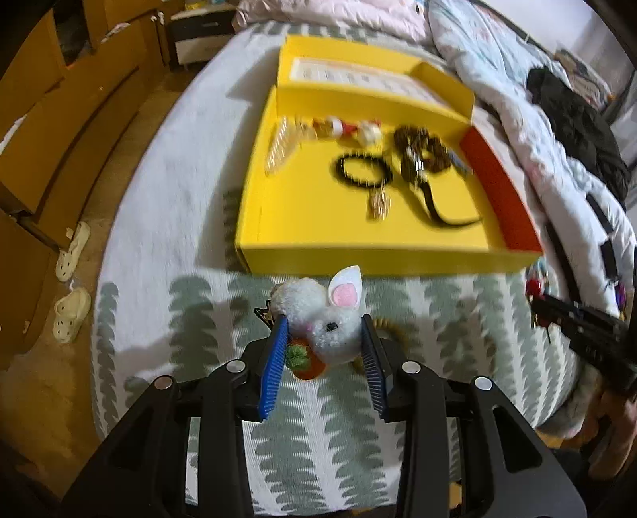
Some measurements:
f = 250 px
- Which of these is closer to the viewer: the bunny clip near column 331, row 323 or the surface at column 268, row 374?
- the surface at column 268, row 374
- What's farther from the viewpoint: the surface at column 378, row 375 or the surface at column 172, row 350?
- the surface at column 172, row 350
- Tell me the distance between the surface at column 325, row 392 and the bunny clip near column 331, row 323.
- approx. 4.7 in
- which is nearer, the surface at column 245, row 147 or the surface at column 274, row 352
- the surface at column 274, row 352
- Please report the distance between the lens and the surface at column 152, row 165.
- approx. 10.5 in
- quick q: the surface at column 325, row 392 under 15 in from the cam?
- yes
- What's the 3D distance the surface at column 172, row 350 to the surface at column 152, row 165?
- approx. 9.8 in
